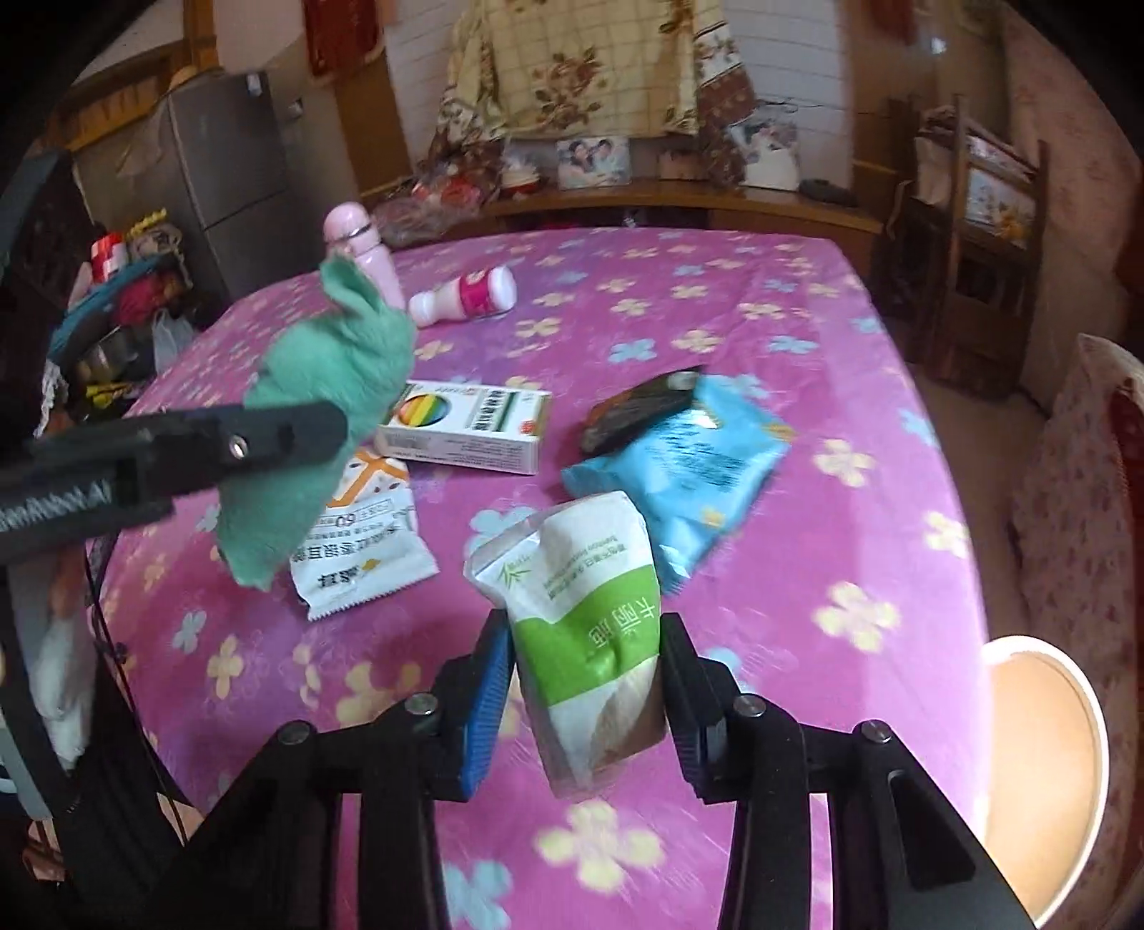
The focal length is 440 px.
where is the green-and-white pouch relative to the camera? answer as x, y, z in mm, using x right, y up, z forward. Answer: 4, -30, 103
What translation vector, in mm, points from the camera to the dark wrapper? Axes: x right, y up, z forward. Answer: 30, 47, 220
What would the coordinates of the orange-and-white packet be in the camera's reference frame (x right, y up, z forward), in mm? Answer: -120, -26, 222
